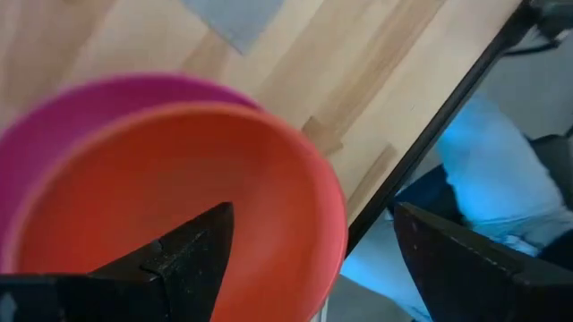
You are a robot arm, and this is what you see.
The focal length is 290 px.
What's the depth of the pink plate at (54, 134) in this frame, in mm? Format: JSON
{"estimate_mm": 158}
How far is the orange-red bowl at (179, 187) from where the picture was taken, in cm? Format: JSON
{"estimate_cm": 18.9}
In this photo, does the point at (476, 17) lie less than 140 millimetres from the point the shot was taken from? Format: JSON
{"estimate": false}
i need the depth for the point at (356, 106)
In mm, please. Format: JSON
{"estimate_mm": 224}
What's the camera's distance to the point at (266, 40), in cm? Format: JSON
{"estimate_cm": 18.5}
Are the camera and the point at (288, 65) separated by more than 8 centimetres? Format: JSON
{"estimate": true}
